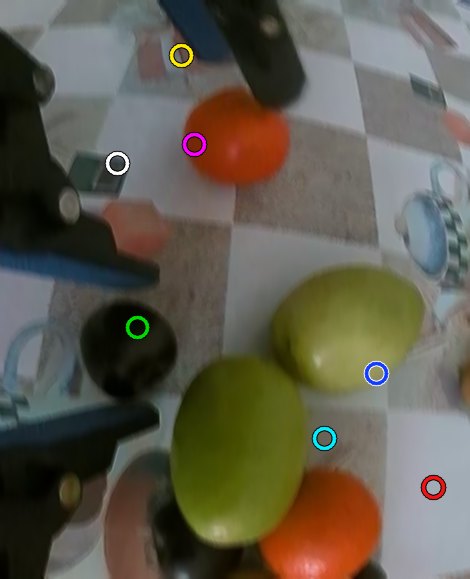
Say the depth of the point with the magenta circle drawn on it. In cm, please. 14.0 cm
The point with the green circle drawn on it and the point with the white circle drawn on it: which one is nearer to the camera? The point with the green circle drawn on it
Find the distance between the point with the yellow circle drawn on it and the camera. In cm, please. 19.1 cm
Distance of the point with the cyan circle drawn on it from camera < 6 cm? No
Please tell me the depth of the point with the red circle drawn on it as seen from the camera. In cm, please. 12.7 cm
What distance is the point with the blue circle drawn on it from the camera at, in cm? 11.3 cm
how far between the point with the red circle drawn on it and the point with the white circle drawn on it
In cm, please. 17.5 cm
